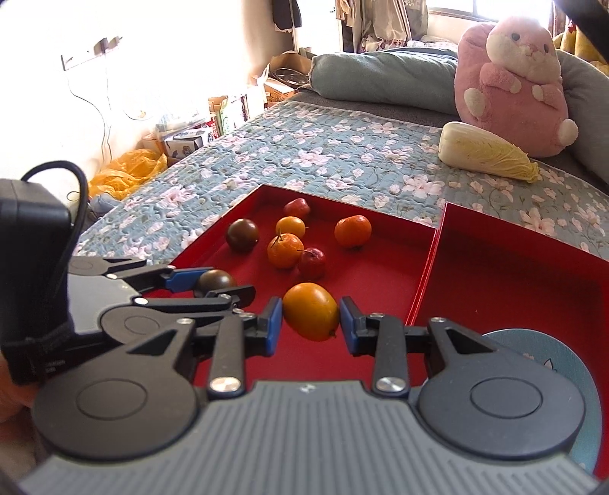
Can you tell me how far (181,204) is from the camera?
41.7 centimetres

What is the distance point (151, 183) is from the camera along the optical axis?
0.495 m

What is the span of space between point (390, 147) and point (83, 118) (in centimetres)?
129.6

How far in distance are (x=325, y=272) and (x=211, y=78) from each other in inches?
67.00

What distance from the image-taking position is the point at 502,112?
1.483 feet

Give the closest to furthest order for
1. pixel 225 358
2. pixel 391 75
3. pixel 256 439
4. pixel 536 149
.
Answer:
pixel 256 439
pixel 225 358
pixel 536 149
pixel 391 75

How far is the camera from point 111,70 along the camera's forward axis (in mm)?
930

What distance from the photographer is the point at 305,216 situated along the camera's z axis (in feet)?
1.151

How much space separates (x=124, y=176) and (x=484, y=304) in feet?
4.302

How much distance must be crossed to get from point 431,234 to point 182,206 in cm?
35.8

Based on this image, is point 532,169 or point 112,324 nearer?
point 112,324

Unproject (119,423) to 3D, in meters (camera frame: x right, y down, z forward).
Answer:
(-0.037, 0.037, 0.037)

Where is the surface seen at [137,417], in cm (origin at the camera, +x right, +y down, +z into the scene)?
(-3.4, 3.6, 4.0)

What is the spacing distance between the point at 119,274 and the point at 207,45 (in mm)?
1778

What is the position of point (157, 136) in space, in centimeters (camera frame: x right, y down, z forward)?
(-72.5, -46.6, 115.0)

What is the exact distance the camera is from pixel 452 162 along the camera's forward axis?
446 mm

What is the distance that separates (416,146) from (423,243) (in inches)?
11.65

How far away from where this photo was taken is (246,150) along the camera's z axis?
21.40 inches

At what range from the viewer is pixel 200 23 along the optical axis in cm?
126.3

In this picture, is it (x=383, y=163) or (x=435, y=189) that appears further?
(x=383, y=163)

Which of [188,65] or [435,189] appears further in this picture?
[188,65]

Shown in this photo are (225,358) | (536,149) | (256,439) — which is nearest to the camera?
(256,439)

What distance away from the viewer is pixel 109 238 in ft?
1.167
